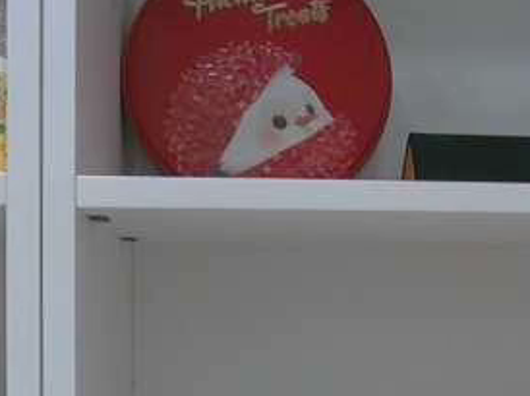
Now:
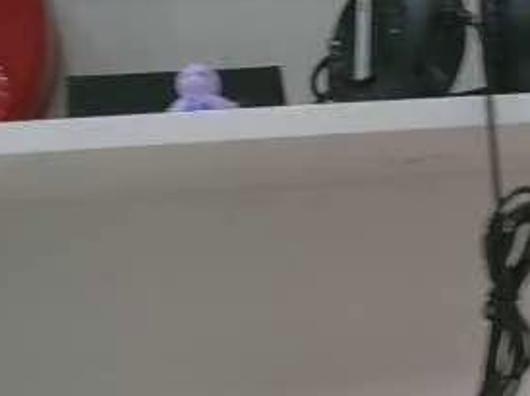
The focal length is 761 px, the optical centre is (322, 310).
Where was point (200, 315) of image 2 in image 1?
[478, 363]
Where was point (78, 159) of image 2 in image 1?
[494, 218]
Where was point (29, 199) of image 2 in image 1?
[347, 242]
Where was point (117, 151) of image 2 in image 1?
out of view
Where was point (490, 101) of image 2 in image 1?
out of view
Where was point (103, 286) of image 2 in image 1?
[392, 329]
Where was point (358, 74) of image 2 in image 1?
out of view
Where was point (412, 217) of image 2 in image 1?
out of view
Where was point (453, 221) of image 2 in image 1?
out of view
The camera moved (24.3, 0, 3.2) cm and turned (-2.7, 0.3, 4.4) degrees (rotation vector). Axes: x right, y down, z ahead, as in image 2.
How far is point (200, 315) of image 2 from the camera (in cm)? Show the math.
In image 1: (478, 363)
Lens distortion: small
Without the rotation = (478, 363) rotated by (2.7, -0.3, -4.4) degrees = (476, 315)
Shift in x = 476 - 200 = 276 px
Pixels from centre = 476 - 322 = 154 px
Depth = (focal length * move right - pixels from centre * move ahead) / shift = (761 * 24.3 - 154 * 3.2) / 276 = (18492.3 - 492.8) / 276 = 17999.5 / 276 = 65.2 cm
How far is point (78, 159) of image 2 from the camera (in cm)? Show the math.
In image 1: (494, 218)
Lens distortion: small
Without the rotation = (494, 218) rotated by (2.7, -0.3, -4.4) degrees = (482, 169)
Shift in x = 482 - 78 = 404 px
Pixels from centre = 482 - 322 = 160 px
Depth = (focal length * move right - pixels from centre * move ahead) / shift = (761 * 24.3 - 160 * 3.2) / 404 = (18492.3 - 512) / 404 = 17980.3 / 404 = 44.5 cm
